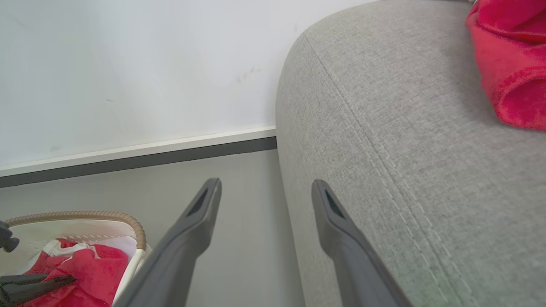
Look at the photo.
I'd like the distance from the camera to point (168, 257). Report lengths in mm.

64 mm.

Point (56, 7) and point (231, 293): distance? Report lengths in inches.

21.4 in.

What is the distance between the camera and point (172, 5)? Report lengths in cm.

37.7 cm.

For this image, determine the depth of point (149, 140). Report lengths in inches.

21.5 in.

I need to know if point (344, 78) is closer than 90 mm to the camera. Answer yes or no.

No.

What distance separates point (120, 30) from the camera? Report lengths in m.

0.389 m.

